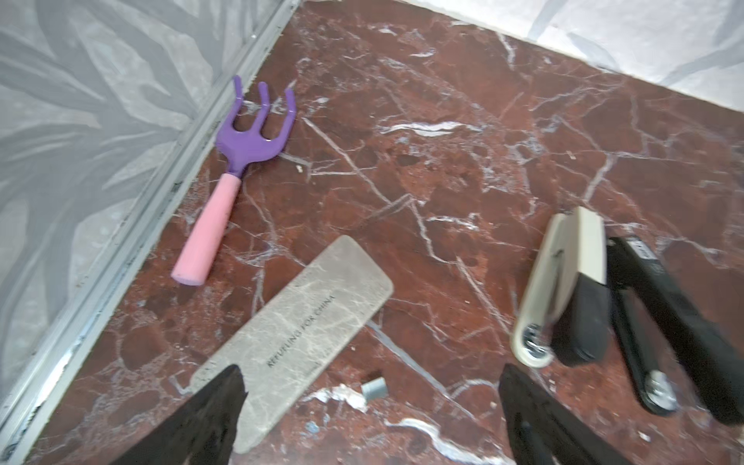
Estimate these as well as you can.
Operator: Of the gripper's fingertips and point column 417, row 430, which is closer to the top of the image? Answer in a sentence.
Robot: The gripper's fingertips are nearer the top of the image than point column 417, row 430.
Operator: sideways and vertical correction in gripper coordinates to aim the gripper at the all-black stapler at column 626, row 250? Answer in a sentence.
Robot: Shift 25 cm right and 4 cm down.
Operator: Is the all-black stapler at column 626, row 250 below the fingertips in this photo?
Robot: No.
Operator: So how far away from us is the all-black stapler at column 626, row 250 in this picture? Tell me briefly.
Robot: Somewhere near 25 cm.
